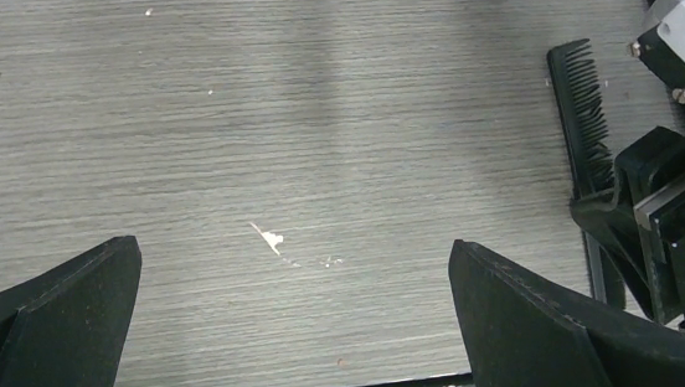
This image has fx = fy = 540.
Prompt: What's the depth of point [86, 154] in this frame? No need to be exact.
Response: Approximately 25 cm.

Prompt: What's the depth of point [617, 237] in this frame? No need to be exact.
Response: Approximately 27 cm.

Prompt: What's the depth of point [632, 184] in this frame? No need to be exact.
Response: Approximately 21 cm.

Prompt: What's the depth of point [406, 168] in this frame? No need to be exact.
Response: Approximately 29 cm.

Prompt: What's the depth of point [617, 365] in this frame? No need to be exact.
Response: Approximately 7 cm.

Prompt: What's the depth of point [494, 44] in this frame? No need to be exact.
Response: Approximately 28 cm.

